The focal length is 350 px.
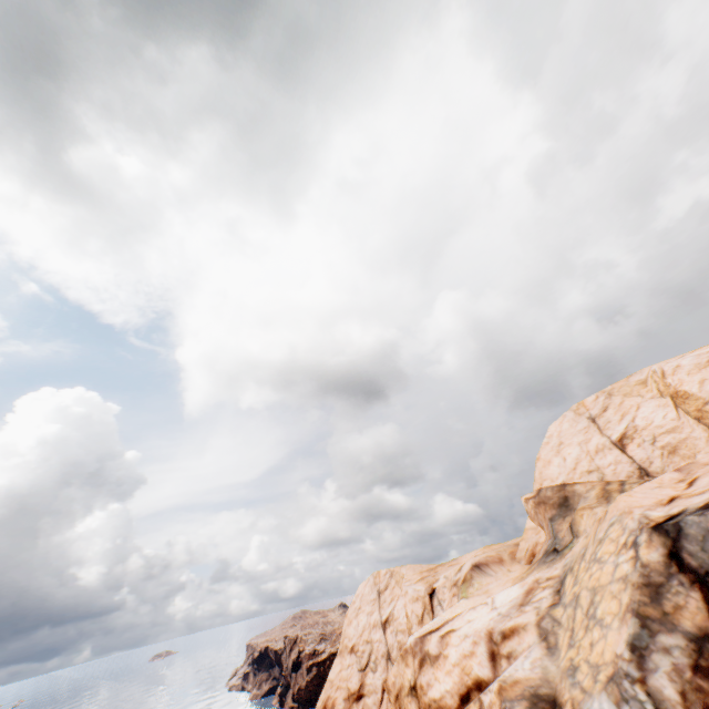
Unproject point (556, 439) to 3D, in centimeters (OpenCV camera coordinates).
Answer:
(2281, 956, 4000)

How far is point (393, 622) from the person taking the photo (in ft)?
155

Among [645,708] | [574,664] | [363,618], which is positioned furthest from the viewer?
[363,618]

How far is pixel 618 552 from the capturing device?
1324 centimetres

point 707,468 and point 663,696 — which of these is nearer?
point 663,696

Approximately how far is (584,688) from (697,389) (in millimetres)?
24523

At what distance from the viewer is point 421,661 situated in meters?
18.6

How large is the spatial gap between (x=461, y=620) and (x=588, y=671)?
7.66 metres

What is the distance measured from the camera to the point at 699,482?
13609 millimetres

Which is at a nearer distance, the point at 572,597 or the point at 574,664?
the point at 574,664

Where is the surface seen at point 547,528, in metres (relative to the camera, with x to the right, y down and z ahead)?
(18.37, 16.58, 33.69)

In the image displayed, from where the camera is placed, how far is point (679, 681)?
9.90 meters

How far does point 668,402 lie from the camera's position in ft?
97.3

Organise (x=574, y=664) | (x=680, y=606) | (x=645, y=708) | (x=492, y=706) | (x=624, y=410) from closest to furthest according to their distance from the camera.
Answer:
(x=645, y=708), (x=680, y=606), (x=574, y=664), (x=492, y=706), (x=624, y=410)

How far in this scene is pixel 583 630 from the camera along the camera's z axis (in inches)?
516

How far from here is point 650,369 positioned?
105 ft

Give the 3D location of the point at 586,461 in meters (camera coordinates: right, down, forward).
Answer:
(22.95, 10.57, 35.06)

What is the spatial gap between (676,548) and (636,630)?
116 inches

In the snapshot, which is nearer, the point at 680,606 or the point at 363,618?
the point at 680,606

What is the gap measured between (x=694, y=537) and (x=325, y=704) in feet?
188

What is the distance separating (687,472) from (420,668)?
15964 millimetres

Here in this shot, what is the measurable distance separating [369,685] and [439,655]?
38607mm

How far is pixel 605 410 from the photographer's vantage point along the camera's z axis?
120 feet
